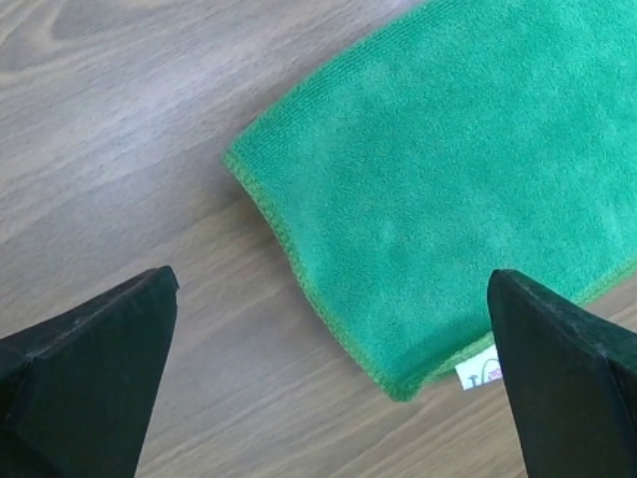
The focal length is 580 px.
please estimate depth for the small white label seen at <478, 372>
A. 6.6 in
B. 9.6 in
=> B. 9.6 in
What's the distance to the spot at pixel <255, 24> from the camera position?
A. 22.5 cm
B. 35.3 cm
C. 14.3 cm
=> A. 22.5 cm
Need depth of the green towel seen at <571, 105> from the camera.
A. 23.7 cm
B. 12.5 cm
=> A. 23.7 cm
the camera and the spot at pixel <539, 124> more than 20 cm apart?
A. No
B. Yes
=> B. Yes
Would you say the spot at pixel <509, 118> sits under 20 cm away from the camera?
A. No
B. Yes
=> A. No
